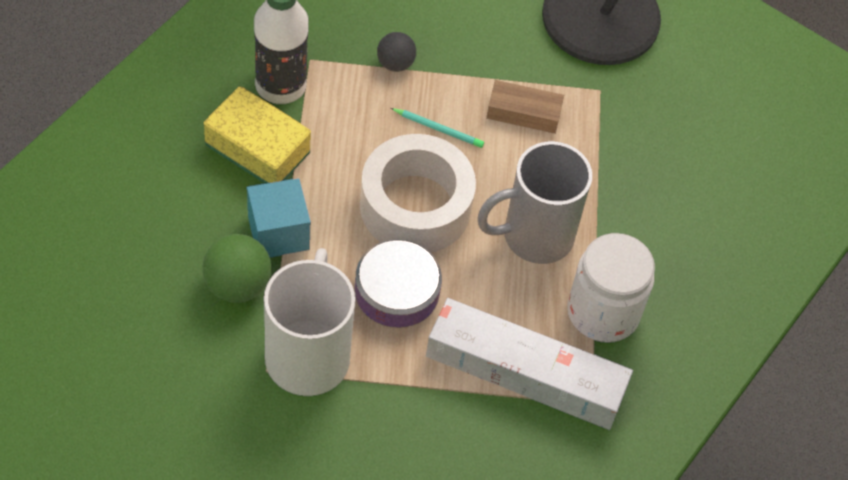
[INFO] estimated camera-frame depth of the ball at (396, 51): 183 centimetres
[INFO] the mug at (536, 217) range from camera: 168 centimetres
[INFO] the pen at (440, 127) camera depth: 182 centimetres
